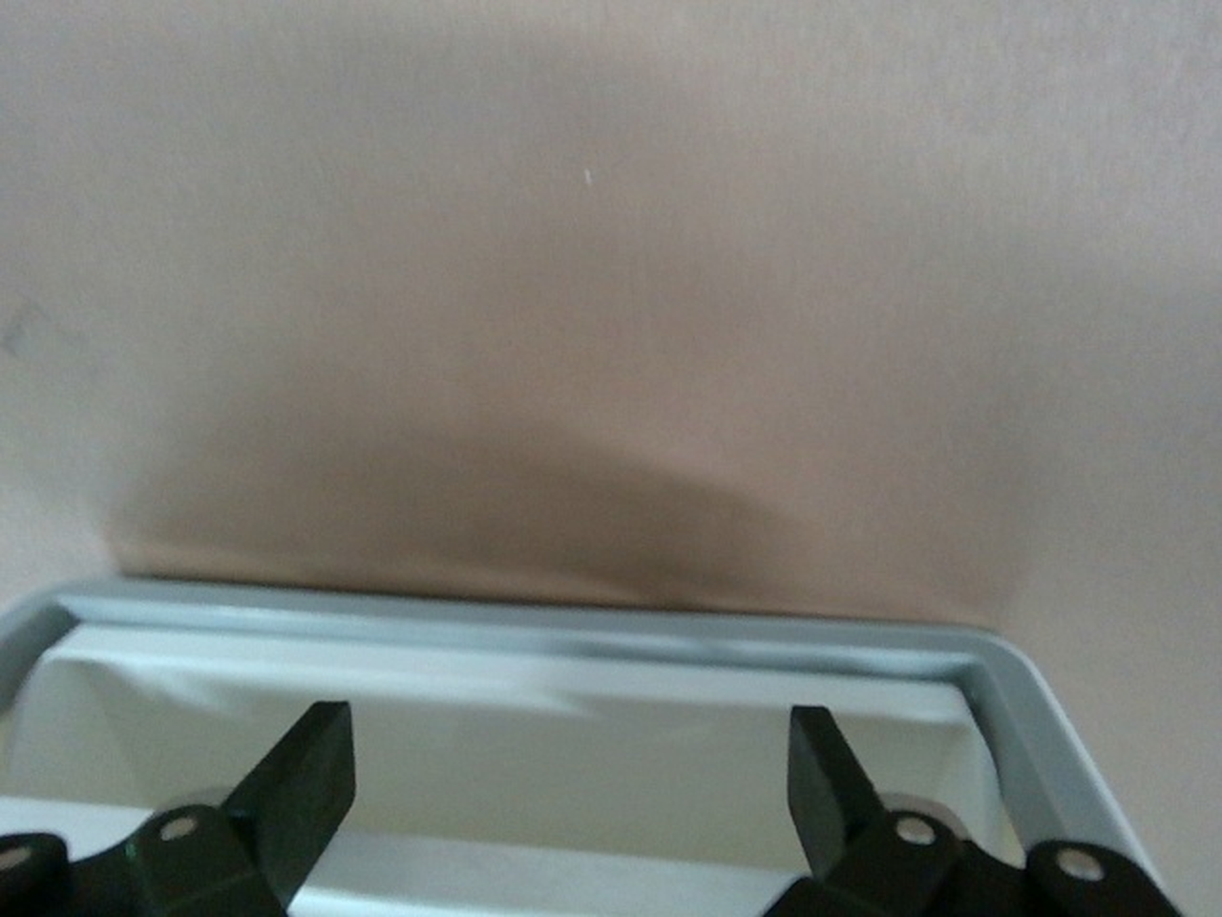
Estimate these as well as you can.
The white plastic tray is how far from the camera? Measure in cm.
20.4 cm
